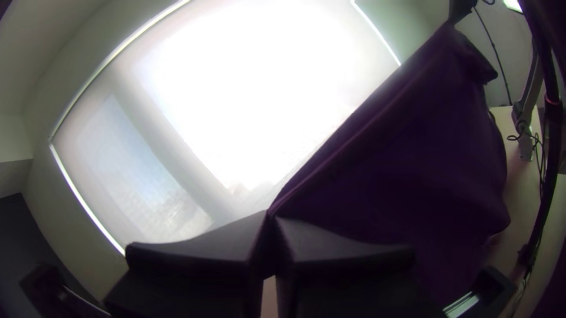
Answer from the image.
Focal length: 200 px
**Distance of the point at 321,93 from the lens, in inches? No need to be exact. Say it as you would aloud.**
thirty-five inches

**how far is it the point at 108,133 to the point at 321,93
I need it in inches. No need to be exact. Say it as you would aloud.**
forty inches

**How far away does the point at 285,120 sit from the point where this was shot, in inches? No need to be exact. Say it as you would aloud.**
thirty-four inches

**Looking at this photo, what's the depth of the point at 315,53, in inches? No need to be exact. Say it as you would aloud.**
thirty-four inches

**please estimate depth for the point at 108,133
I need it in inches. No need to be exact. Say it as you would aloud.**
twenty-nine inches

